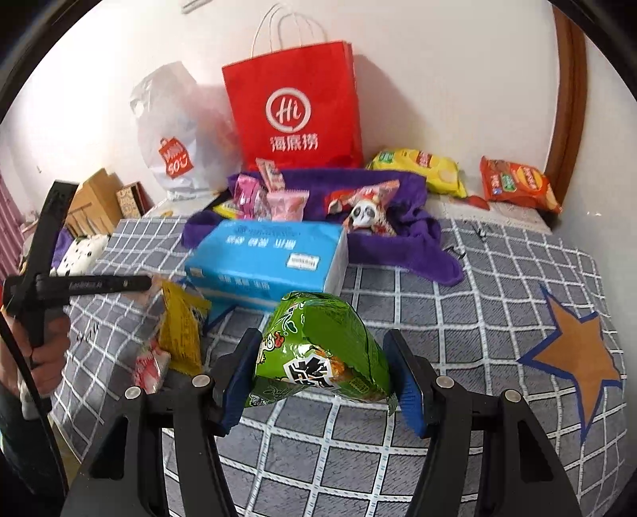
So how far away from us is the white wall at pixel 458,80 in this picture?
[1] 31.7 cm
[2] 21.2 cm
[1] 31.7 cm
What's the camera depth reading for the spot at pixel 422,228?
[1] 112.5 cm
[2] 25.7 cm
[3] 235.3 cm
[4] 53.8 cm
[2] 25.7 cm
Is it the spot at pixel 362,334 or the spot at pixel 505,429 that's closer to the camera?
[1] the spot at pixel 362,334
[2] the spot at pixel 505,429
[2] the spot at pixel 505,429
Is the spot at pixel 354,411 or the spot at pixel 279,281 the nearer one?
[1] the spot at pixel 279,281
[2] the spot at pixel 354,411
[2] the spot at pixel 354,411
Need to know how much deeper the spot at pixel 147,98 is than the spot at pixel 360,381.
[1] 21.2 cm
[2] 36.1 cm
[1] 21.2 cm
The white wall at pixel 458,80 from the spot at pixel 360,381, distance?
[1] 118.0 cm
[2] 53.7 cm
[2] 53.7 cm
